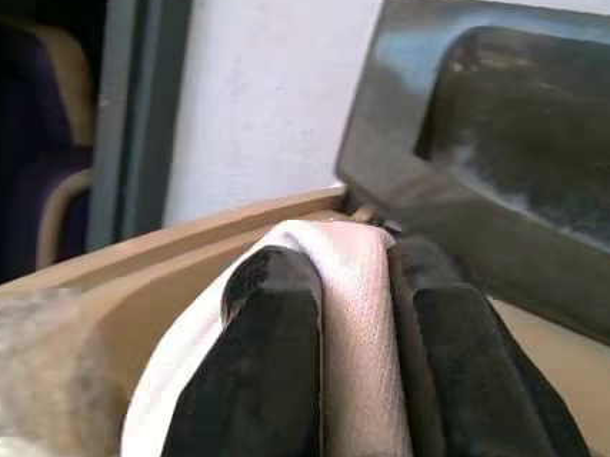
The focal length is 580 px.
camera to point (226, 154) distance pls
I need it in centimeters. Approx. 68.8 centimeters.
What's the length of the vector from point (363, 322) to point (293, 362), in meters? Approx. 0.016 meters.
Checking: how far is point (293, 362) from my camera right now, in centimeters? Approx. 6.2 centimeters.
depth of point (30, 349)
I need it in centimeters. Approx. 19.3 centimeters.
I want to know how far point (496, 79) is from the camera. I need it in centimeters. Approx. 34.4 centimeters.
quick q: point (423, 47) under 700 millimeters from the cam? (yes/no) Yes.
